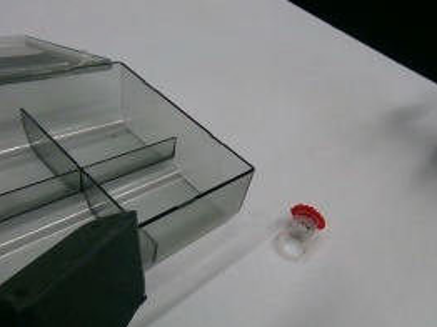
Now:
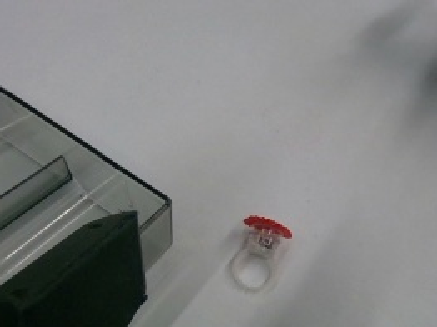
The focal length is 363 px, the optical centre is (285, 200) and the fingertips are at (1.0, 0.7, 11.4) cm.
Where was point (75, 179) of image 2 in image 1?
[176, 158]
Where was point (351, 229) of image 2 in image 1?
[368, 237]
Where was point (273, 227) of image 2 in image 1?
[314, 216]
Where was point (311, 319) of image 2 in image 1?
[333, 288]
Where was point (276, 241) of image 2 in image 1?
[313, 227]
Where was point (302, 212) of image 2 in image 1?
[333, 217]
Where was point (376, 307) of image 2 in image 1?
[384, 293]
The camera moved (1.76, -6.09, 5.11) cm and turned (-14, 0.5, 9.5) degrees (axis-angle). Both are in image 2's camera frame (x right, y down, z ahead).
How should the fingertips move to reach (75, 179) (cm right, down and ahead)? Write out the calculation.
In image 1: (176, 158)
Lens distortion: small
Corrected for the turn = (176, 158) rotated by (14, -0.5, -9.5) degrees = (153, 84)
Disparity in y = 84 - 179 = -95 px
Pixels from centre = 84 - 200 = -116 px
Depth = (focal length × move down - pixels from centre × move ahead) / disparity = (363 × (-6.09) - (-116) × 5.11) / (-95) = (-2210.67 - (-592.76)) / (-95) = -1617.91 / (-95) = 17.0 cm
Right of the camera = (x - centre x) × depth / focal length = (75 - 285) × 17.0 / 363 = -9.8 cm
Down from the camera = (y - centre y) × depth / focal length = (179 - 200) × 17.0 / 363 = -1.0 cm
Offset = (right, down, depth) - fingertips = (-9.8, -1.0, 17.0) - (1.0, 0.7, 11.4) = (-10.8, -1.7, 5.6) cm
Between the fingers? no
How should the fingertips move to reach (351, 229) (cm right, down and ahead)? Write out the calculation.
In image 1: (368, 237)
Lens distortion: small
Corrected for the turn = (368, 237) rotated by (14, -0.5, -9.5) degrees = (363, 134)
Disparity in y = 134 - 229 = -95 px
Pixels from centre = 134 - 200 = -66 px
Depth = (focal length × move down - pixels from centre × move ahead) / disparity = (363 × (-6.09) - (-66) × 5.11) / (-95) = (-2210.67 - (-337.26)) / (-95) = -1873.41 / (-95) = 19.7 cm
Right of the camera = (x - centre x) × depth / focal length = (351 - 285) × 19.7 / 363 = 3.6 cm
Down from the camera = (y - centre y) × depth / focal length = (229 - 200) × 19.7 / 363 = 1.6 cm
Offset = (right, down, depth) - fingertips = (3.6, 1.6, 19.7) - (1.0, 0.7, 11.4) = (2.6, 0.9, 8.3) cm
Between the fingers? no
